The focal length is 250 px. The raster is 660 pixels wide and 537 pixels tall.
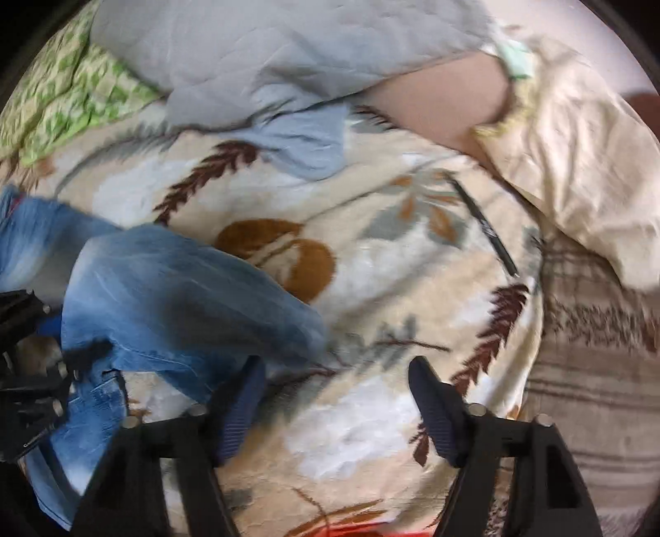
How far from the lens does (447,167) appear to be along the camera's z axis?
0.893ft

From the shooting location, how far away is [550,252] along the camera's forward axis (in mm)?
273

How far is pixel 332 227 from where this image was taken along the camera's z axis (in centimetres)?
21.9

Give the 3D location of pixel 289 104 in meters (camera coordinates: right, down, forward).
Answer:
(-0.043, -0.183, 0.197)

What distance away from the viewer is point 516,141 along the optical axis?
21.9cm

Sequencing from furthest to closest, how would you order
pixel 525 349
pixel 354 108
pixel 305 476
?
pixel 354 108 → pixel 525 349 → pixel 305 476

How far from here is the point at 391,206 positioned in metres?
0.240

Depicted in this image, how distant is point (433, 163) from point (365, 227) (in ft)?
0.469

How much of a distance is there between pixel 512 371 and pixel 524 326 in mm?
59

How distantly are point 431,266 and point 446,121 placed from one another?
212mm

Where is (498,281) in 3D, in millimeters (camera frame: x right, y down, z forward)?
(193, -12, 254)

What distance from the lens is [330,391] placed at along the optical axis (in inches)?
7.52

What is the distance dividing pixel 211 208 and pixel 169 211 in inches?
1.70

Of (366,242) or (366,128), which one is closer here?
(366,242)

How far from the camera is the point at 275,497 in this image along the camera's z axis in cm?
16.3

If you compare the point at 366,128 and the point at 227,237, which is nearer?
the point at 227,237

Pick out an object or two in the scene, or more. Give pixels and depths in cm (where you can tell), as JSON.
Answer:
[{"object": "cream blanket", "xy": [371, 289], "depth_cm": 21.5}, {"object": "cream pillow", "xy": [578, 174]}]

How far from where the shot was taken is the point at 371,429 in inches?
7.66
